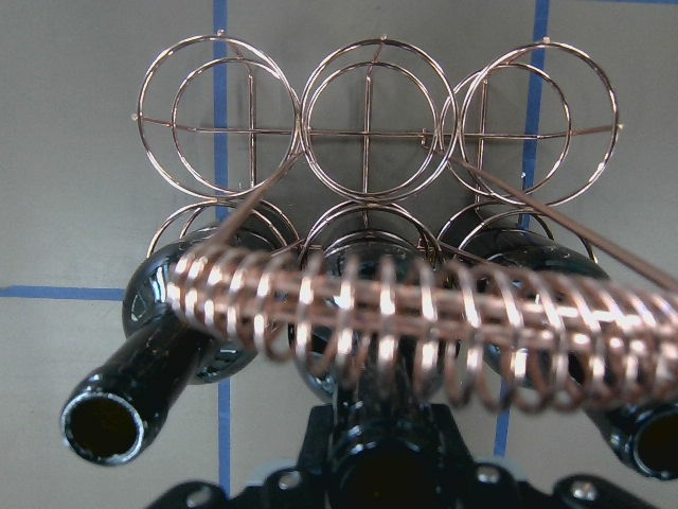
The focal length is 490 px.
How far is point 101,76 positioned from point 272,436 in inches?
12.59

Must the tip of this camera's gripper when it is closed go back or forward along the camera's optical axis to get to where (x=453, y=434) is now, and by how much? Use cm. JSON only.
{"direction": "back", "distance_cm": 2.3}

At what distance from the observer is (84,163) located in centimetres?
38.3

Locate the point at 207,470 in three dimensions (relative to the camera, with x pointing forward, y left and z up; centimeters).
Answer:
(43.1, 11.7, -18.9)

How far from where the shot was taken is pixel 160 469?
432 millimetres

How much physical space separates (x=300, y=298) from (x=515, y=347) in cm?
6.5

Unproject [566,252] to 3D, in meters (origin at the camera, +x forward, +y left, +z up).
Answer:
(0.236, -0.108, 0.001)

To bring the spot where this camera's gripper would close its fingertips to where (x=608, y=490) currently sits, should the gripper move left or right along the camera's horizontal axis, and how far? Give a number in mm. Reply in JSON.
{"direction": "right", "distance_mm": 44}

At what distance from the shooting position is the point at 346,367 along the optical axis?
136mm

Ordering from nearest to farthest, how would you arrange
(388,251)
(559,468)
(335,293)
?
(335,293) < (388,251) < (559,468)

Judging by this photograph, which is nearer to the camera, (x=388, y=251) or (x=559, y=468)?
(x=388, y=251)

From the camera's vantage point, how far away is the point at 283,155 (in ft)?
1.243

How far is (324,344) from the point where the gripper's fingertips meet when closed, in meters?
0.036

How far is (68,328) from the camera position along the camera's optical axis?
16.09 inches

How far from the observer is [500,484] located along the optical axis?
109mm

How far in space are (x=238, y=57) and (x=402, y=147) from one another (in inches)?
5.39

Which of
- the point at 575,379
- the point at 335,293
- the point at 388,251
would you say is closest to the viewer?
the point at 335,293

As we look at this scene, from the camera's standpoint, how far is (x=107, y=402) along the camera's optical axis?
0.468 ft

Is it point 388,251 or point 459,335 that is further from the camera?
point 388,251

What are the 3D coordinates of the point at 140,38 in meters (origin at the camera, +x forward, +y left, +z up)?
(0.366, 0.150, 0.161)

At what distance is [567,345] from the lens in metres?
0.142

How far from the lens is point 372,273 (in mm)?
187

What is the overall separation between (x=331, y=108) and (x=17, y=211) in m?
0.262

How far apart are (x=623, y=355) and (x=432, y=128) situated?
26.6 cm

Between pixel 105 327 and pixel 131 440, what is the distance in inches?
11.61

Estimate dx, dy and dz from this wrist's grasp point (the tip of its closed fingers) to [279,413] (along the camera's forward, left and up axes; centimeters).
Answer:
(26.0, 6.5, -7.7)

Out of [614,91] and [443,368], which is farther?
[614,91]
